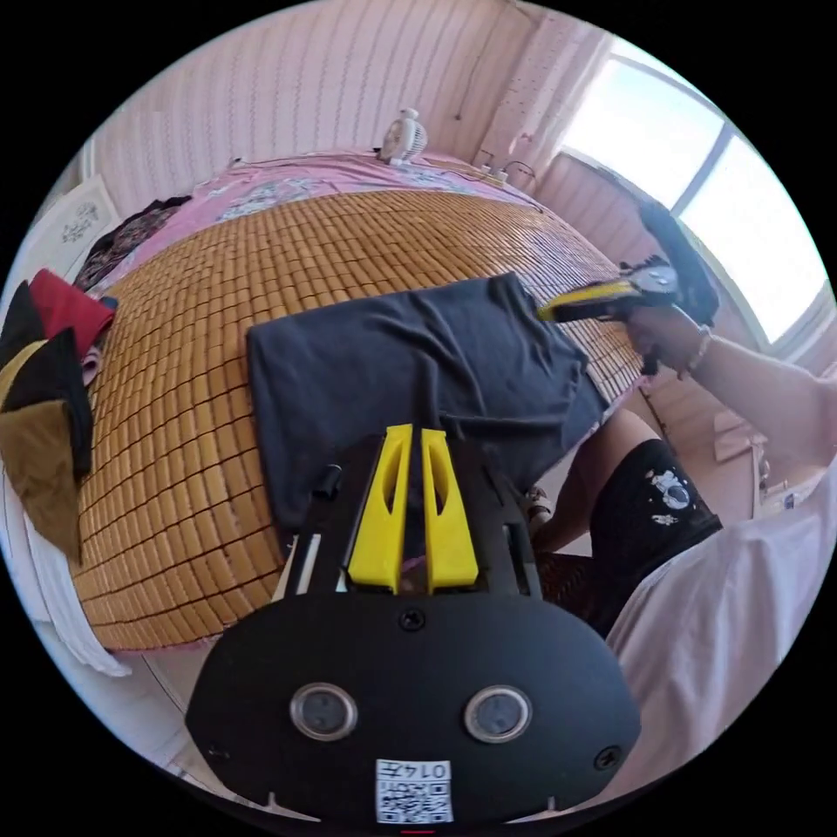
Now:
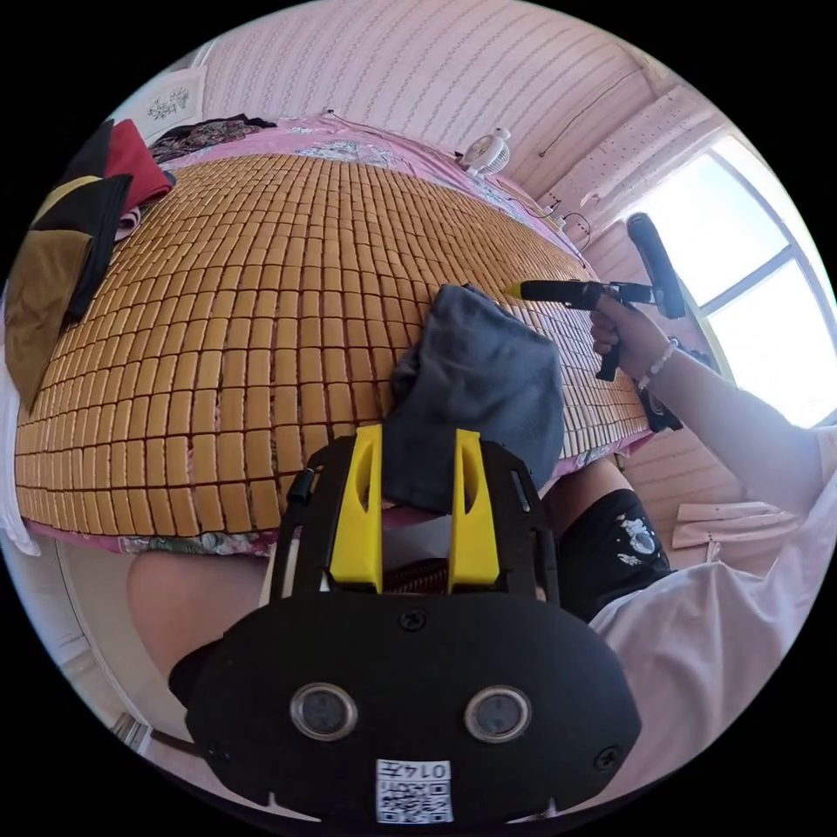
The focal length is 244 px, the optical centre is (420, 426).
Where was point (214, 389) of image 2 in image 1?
[227, 501]
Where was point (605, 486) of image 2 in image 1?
[629, 441]
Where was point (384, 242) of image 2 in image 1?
[328, 284]
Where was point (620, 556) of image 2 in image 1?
[654, 518]
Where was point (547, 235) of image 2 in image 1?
[494, 195]
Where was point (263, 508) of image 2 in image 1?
hidden
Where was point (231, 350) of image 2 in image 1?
[226, 461]
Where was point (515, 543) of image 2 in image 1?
on the gripper
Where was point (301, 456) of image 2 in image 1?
hidden
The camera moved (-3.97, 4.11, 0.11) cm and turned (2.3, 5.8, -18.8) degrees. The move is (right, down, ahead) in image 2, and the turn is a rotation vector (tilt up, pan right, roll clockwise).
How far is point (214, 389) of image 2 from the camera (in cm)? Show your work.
In image 1: (227, 501)
Lens distortion: too large to triangulate
Estimated depth ≈ 15.4 cm
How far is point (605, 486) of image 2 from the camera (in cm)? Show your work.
In image 1: (629, 441)
Lens distortion: too large to triangulate
Estimated depth ≈ 34.1 cm
